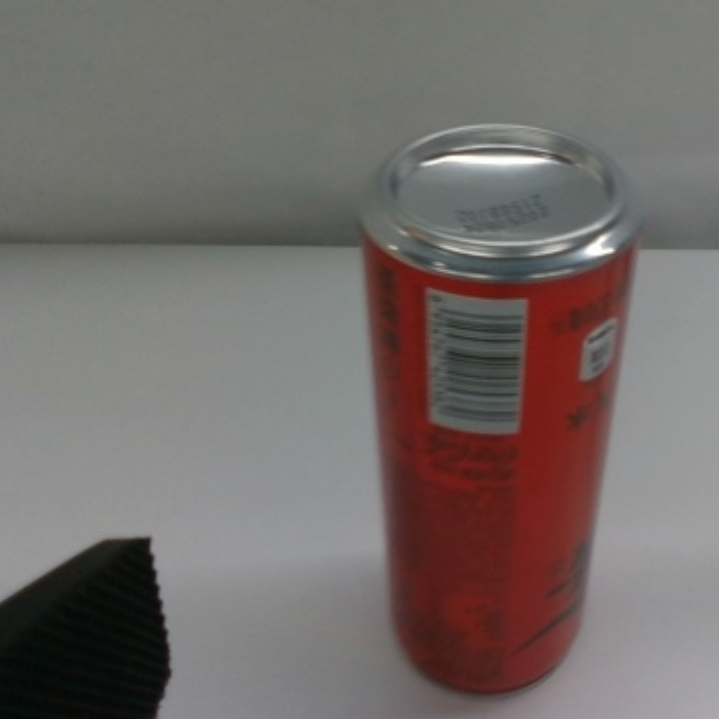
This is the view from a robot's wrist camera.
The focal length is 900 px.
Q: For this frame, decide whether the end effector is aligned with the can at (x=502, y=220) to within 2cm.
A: no
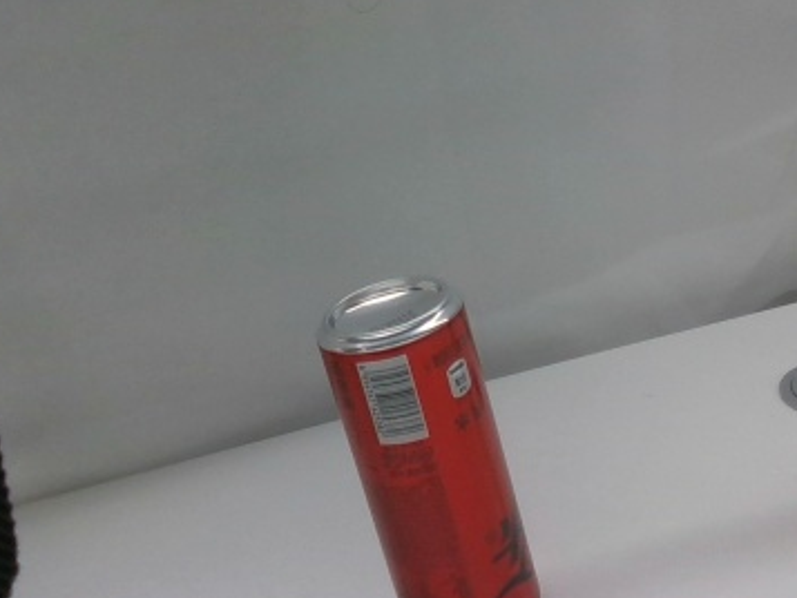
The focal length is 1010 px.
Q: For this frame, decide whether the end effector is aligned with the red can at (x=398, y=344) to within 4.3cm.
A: no
